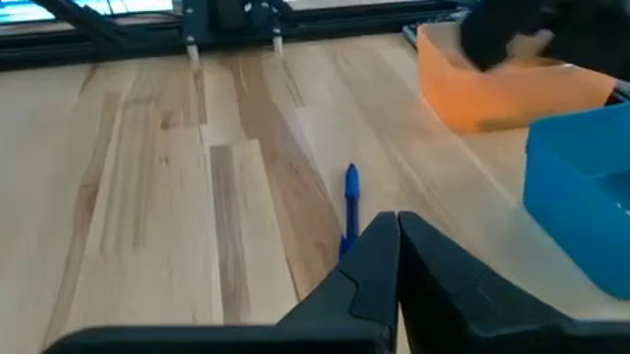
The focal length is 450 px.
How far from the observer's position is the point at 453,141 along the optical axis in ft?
1.353

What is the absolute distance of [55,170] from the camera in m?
0.397

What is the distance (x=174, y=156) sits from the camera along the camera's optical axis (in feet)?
1.341

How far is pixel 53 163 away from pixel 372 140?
0.278 m

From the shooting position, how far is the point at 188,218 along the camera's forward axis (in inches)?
13.67

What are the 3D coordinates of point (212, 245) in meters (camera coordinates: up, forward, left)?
(-0.047, 0.323, 0.070)

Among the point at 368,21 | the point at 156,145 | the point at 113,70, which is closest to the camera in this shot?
the point at 156,145

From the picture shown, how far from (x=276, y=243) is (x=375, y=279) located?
0.256 metres

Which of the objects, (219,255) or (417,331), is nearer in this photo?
(417,331)

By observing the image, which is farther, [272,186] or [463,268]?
[272,186]

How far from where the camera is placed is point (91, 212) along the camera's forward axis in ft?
1.166

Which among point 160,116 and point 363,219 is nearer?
point 363,219

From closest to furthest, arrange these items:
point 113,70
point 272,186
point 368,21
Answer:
point 272,186, point 113,70, point 368,21

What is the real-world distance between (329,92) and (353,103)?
3.5cm

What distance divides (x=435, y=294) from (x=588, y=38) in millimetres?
262

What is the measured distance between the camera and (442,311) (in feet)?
0.223

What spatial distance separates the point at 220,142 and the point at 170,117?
2.84 inches

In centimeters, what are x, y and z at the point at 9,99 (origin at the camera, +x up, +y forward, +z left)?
(8.2, 49.8, 31.9)

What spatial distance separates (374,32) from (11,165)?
0.449 meters

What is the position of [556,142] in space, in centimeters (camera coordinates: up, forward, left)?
(2.6, 32.8, -18.5)

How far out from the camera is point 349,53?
574 mm

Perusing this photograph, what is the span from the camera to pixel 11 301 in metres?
0.295

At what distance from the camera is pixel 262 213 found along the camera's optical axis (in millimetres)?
346
